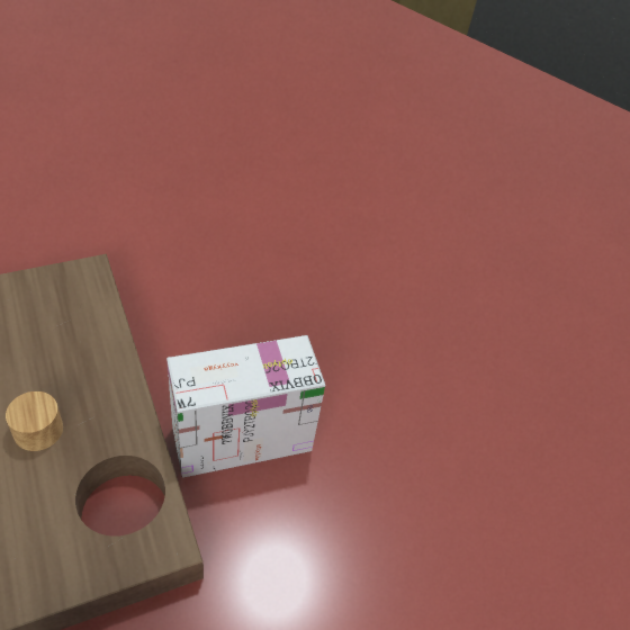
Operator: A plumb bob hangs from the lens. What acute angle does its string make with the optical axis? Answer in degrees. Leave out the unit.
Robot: 41
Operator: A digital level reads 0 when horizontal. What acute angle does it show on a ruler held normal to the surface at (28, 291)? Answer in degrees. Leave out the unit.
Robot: 90
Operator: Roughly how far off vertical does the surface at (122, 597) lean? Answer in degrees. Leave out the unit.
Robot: 0
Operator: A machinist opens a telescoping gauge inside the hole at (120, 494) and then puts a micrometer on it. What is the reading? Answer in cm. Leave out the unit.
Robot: 3.7
